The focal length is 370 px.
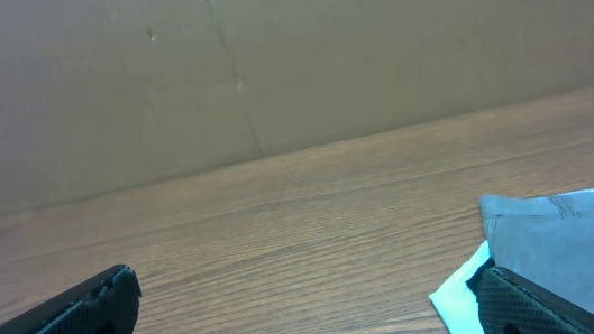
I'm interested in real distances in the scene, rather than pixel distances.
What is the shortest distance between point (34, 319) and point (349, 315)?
0.28m

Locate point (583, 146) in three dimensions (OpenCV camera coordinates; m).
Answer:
(0.365, -0.026, 0.448)

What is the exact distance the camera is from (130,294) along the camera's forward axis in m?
0.10

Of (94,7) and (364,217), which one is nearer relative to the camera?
(364,217)

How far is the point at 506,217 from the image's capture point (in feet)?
1.16

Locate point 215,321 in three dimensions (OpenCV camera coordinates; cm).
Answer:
(-7.7, 14.5, 35.0)

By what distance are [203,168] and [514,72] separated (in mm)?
568

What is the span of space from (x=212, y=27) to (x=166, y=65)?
98 mm

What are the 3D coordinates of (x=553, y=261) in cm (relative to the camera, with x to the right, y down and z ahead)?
(21.3, 7.9, 29.8)

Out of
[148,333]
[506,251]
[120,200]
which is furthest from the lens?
[120,200]

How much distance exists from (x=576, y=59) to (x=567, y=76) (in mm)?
29

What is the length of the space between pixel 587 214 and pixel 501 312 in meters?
0.34

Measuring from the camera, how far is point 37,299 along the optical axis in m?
0.45

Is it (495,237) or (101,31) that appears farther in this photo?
(101,31)

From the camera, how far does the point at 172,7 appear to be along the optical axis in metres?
0.54

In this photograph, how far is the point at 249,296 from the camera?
0.37 metres

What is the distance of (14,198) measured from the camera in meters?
0.69

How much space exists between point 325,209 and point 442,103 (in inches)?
12.26

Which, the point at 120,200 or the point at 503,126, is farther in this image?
the point at 120,200

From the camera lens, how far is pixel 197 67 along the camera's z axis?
1.911 feet

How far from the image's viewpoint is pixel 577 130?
0.48 meters

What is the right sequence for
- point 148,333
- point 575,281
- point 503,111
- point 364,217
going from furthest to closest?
point 503,111
point 364,217
point 148,333
point 575,281

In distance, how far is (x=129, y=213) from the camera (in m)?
0.59
